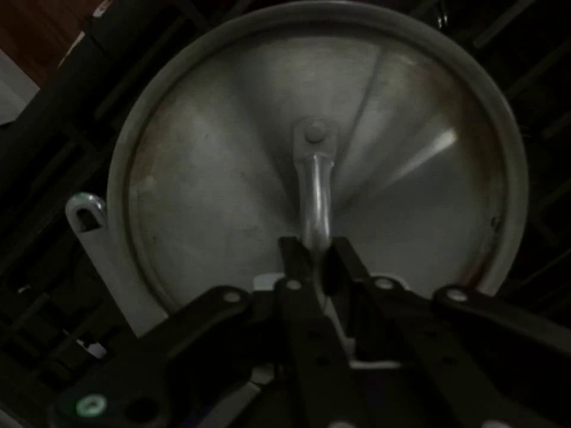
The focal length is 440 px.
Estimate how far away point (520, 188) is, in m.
0.189
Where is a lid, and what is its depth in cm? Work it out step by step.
Location: (221, 179)
Edges: (108, 181), (519, 133)
Apparent size = √((519 − 108)² + (181 − 133)²) = 414 px
True size ≈ 17.9 cm
Distance = focal length × true size / apparent size = 440 × 17.9 / 414 = 19.0 cm
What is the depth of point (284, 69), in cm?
18.4
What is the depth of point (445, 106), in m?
0.186
